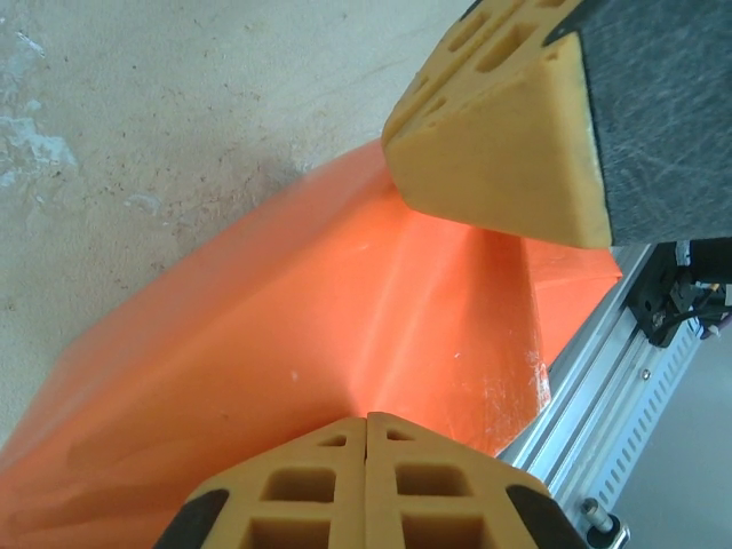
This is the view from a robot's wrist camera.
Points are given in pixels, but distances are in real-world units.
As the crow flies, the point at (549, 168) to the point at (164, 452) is 8.2cm.
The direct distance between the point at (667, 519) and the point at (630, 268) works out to 25.7cm.
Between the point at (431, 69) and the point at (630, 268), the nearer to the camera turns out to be the point at (431, 69).
